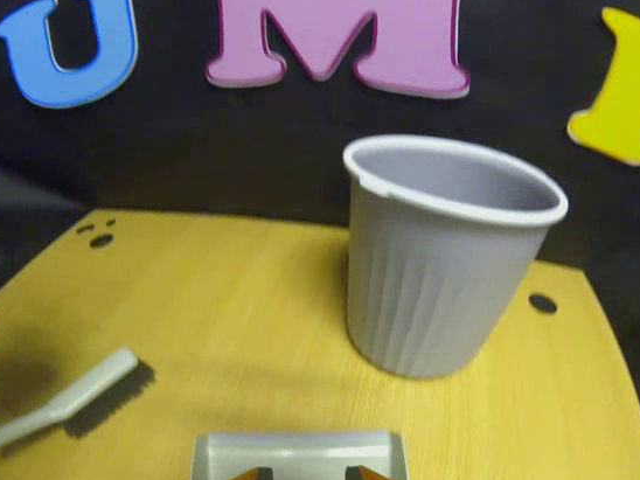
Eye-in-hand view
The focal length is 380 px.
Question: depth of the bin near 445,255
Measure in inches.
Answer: I'd estimate 11.1 in.

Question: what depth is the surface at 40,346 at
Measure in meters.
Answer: Approximately 0.386 m.

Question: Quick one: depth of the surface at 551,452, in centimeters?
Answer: Looks like 28.7 cm.

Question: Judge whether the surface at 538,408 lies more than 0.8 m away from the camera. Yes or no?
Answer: No

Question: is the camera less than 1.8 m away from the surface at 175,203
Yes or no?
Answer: Yes

